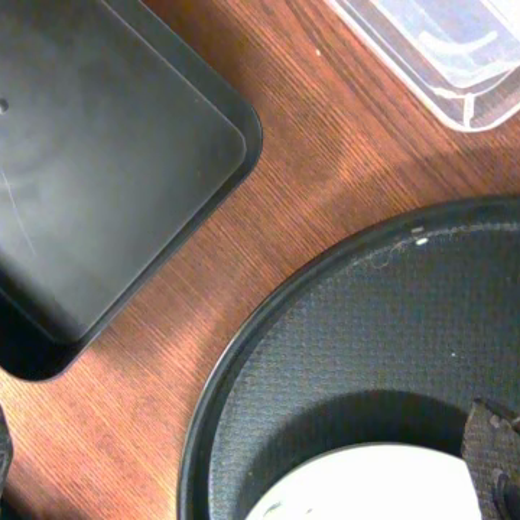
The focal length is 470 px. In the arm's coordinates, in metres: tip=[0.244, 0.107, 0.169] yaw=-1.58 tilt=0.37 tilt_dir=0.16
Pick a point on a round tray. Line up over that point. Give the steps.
Round tray: pixel (517, 302)
Spot straight below the gripper: (260, 292)
Offset right in the image ≈ 0.146 m
Offset up in the image ≈ -0.003 m
Image right, in the arm's axes = (cos(yaw), sin(yaw)) = (cos(-1.58), sin(-1.58)) = (-0.009, -1.000)
Image up, in the arm's axes = (-sin(yaw), cos(yaw)) = (1.000, -0.009)
Move = offset right × image right + offset up × image up = 0.146 × (-0.009, -1.000) + (-0.003) × (1.000, -0.009) = (-0.004, -0.146) m
New position = tip + move = (0.244, 0.107) + (-0.004, -0.146) = (0.240, -0.039) m
Length of the move = √((-0.004)² + (-0.146)²) = 0.146 m
Lined up already (within 0.02 m)? 0.146 ≥ 0.02, so no
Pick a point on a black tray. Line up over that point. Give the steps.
Black tray: pixel (39, 120)
Spot straight below the gripper: (260, 292)
Offset right in the image ≈ -0.128 m
Offset up in the image ≈ 0.099 m
Image right, in the arm's axes = (cos(yaw), sin(yaw)) = (cos(-1.58), sin(-1.58)) = (-0.009, -1.000)
Image up, in the arm's axes = (-sin(yaw), cos(yaw)) = (1.000, -0.009)
Move = offset right × image right + offset up × image up = -0.128 × (-0.009, -1.000) + 0.099 × (1.000, -0.009) = (0.100, 0.127) m
New position = tip + move = (0.244, 0.107) + (0.100, 0.127) = (0.344, 0.234) m
Length of the move = √(0.100² + 0.127²) = 0.162 m
Lined up already (within 0.02 m)? 0.162 ≥ 0.02, so no
